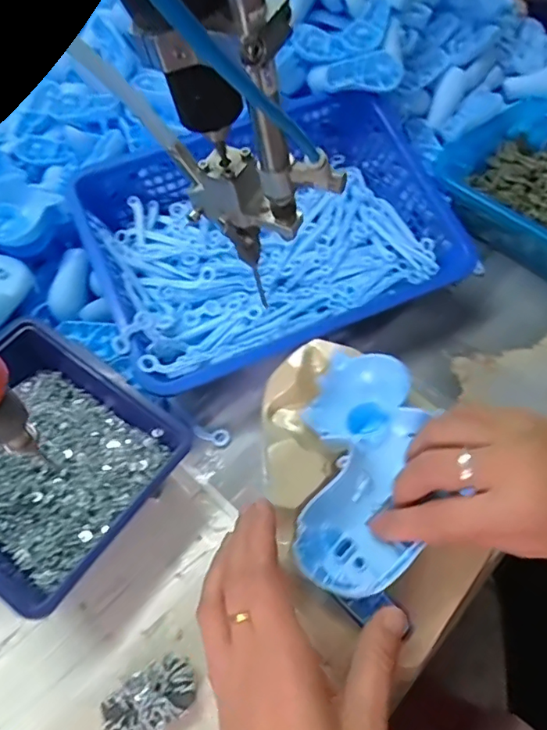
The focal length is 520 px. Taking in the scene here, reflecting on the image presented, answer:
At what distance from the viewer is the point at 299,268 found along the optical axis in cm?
46.6

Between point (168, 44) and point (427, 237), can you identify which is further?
point (427, 237)

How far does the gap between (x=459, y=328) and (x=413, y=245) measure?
0.085 meters

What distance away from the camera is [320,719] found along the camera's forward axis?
22.0 cm

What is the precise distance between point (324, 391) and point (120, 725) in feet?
0.767

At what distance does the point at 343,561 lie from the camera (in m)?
0.295

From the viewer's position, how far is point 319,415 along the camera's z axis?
1.209 feet

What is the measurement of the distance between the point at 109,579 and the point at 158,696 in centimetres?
8.4

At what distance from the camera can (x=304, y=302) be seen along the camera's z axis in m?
0.455

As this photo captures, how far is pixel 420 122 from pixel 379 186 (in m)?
0.094

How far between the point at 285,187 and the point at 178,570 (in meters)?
0.262

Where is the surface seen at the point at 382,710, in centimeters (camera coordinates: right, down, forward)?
(4.9, 15.7, 23.6)

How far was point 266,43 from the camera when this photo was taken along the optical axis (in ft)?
0.552

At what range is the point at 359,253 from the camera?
18.85 inches

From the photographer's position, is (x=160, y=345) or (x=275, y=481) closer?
(x=275, y=481)

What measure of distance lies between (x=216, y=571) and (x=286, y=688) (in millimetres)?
74

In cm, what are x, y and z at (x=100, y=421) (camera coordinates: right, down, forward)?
(-12.8, 4.2, 38.4)

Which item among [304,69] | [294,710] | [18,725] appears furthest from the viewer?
[304,69]

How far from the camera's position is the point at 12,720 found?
0.310 m

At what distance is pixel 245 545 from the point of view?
10.74 inches

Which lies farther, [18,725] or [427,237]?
[427,237]

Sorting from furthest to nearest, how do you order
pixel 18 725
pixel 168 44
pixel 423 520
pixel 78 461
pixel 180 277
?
pixel 180 277 > pixel 78 461 > pixel 18 725 > pixel 423 520 > pixel 168 44

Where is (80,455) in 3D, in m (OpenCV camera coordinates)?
(-0.140, 0.065, 0.376)
